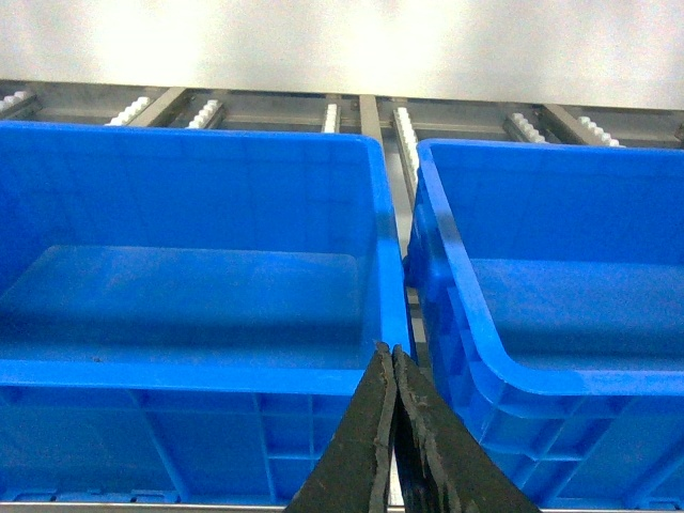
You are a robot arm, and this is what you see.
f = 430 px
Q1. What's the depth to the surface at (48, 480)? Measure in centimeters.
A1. ~29.5 cm

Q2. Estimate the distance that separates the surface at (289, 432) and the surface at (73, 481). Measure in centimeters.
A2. ~17.1 cm

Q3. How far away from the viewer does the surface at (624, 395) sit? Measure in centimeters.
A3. ~22.4 cm

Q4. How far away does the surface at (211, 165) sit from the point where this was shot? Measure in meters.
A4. ~0.465 m

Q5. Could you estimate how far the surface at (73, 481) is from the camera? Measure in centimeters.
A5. ~29.5 cm

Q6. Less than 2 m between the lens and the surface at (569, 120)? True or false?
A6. true

